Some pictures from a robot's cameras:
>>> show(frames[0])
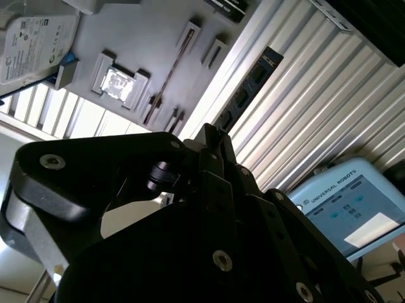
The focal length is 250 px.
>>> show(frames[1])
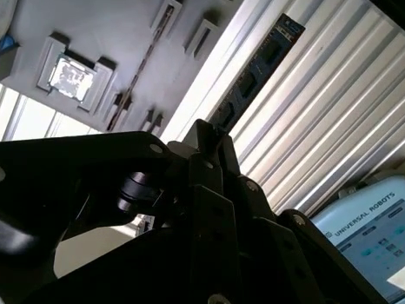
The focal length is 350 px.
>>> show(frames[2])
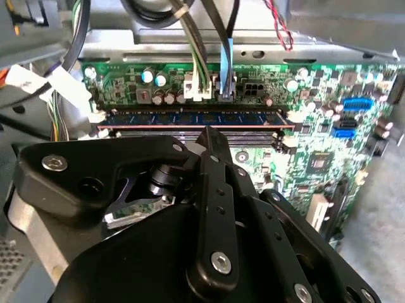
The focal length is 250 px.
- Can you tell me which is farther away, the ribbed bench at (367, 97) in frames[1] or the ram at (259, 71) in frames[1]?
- the ribbed bench
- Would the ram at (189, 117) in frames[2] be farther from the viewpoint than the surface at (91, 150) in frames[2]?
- yep
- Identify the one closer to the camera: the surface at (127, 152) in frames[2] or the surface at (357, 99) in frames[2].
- the surface at (127, 152) in frames[2]
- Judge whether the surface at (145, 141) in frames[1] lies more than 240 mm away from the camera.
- nope
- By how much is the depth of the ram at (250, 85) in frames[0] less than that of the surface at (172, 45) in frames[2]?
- 43 mm
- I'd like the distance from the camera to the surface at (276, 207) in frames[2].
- 110 mm
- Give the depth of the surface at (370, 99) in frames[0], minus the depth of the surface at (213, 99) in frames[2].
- 151 mm
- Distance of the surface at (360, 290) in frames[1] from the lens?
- 93 mm
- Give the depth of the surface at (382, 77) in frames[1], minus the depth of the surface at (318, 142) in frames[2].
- 130 mm
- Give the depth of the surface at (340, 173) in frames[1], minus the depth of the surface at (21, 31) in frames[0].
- 201 mm
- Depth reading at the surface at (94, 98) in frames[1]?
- 336 mm
